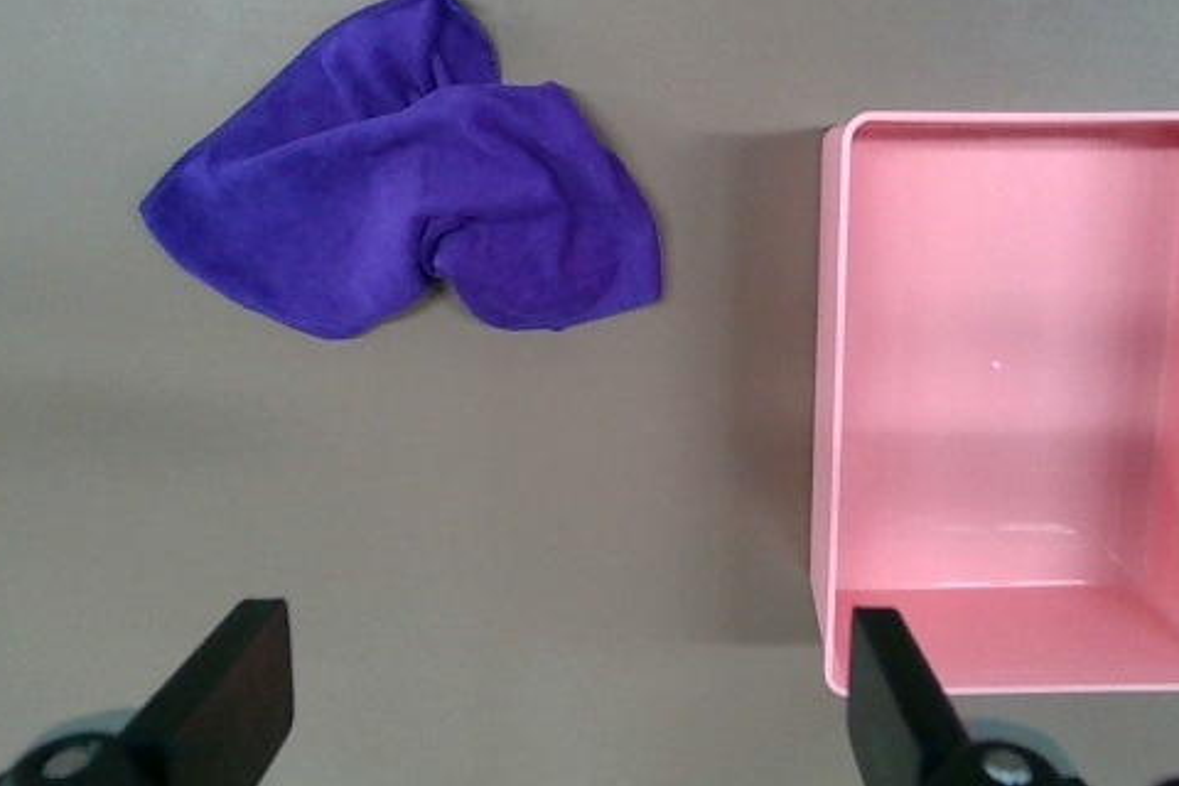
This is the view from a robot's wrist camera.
Quick check: width of the purple cloth @ x=386, y=170?
a: 46 cm
b: 22 cm
b
